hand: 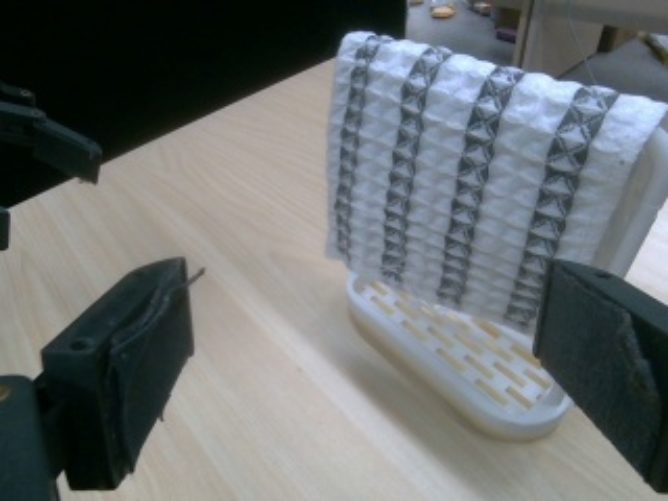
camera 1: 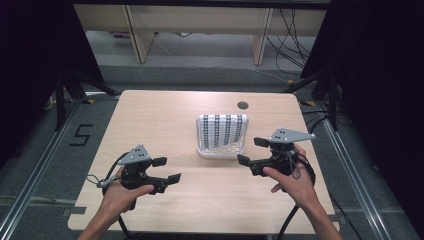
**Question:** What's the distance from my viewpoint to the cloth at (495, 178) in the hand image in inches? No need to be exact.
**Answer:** 7

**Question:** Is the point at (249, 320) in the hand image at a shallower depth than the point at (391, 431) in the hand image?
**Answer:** No

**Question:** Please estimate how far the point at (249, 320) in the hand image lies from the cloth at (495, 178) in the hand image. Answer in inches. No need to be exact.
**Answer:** 9

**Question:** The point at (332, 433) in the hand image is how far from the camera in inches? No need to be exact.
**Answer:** 11

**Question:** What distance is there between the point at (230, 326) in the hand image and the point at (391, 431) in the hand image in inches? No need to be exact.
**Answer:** 6

